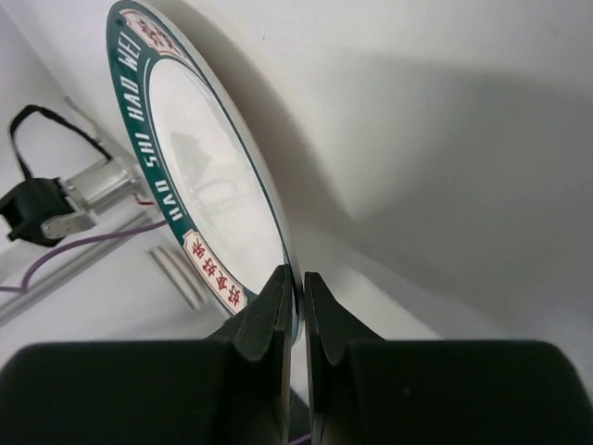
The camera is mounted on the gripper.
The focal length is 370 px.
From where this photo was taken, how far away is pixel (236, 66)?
12.1 cm
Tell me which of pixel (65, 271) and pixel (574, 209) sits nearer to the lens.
Pixel (574, 209)
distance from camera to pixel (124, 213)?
84.2 cm
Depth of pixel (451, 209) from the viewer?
8.6 cm
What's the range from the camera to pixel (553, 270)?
7.5 cm
